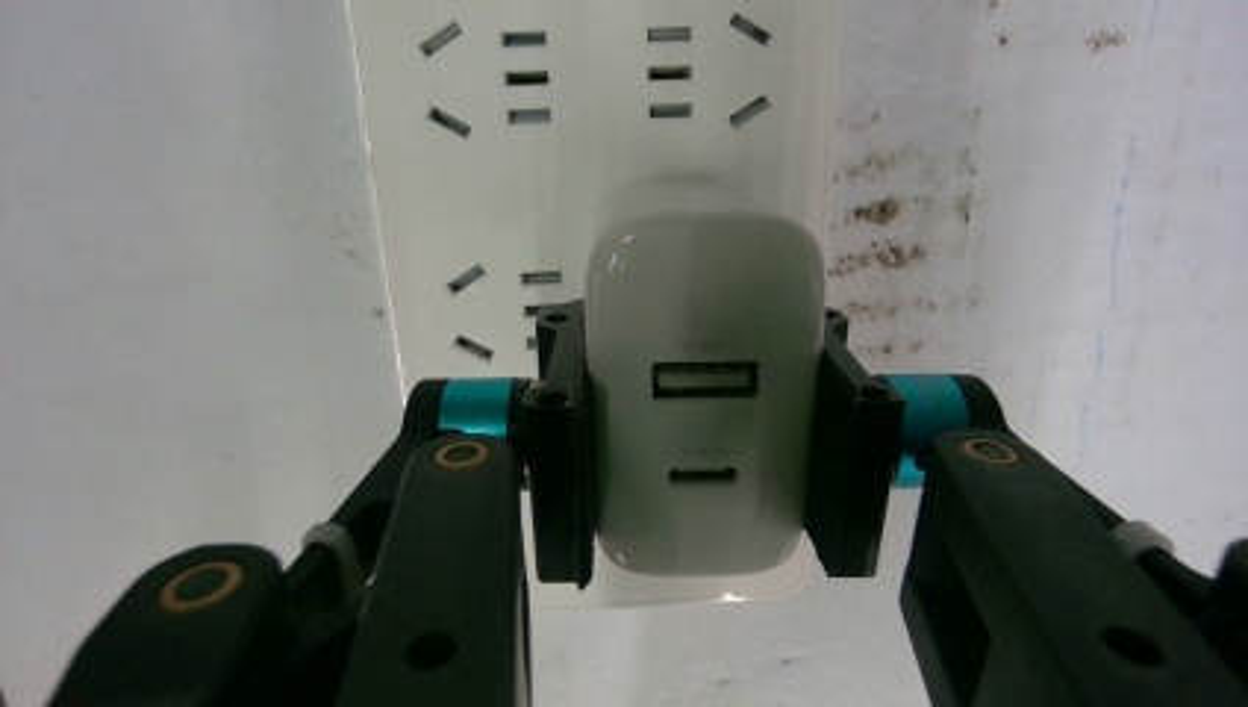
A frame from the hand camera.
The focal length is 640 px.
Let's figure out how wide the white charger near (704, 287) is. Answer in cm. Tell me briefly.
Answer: 3.2cm
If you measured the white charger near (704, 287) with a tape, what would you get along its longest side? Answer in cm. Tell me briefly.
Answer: 6.8cm.
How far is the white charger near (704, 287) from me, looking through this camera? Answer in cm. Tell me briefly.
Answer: Close to 8.7cm.
